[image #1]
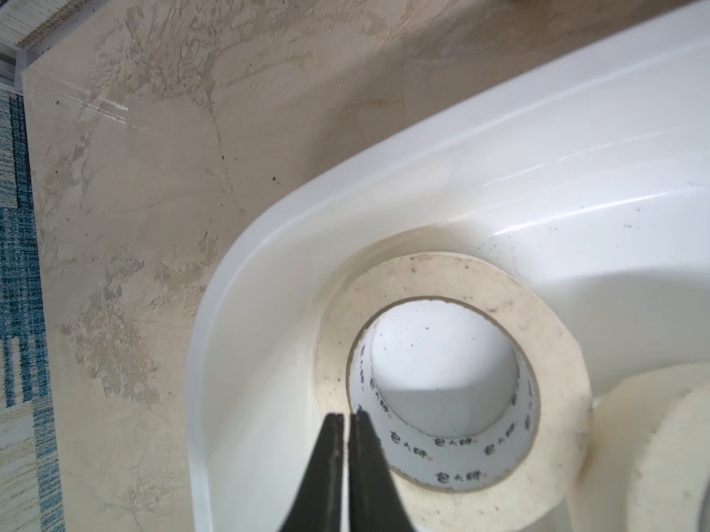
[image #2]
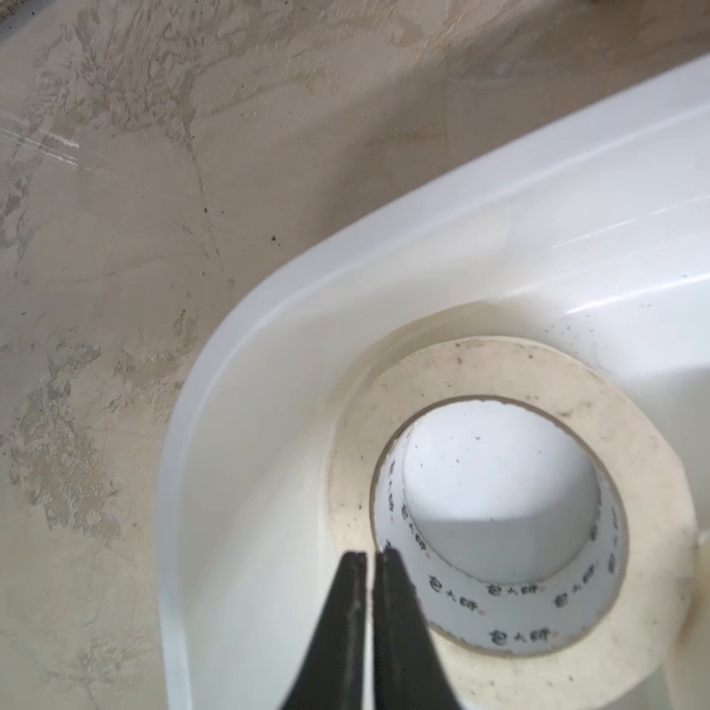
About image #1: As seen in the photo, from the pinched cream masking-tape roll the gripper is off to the left.
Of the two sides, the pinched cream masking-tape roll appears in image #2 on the right.
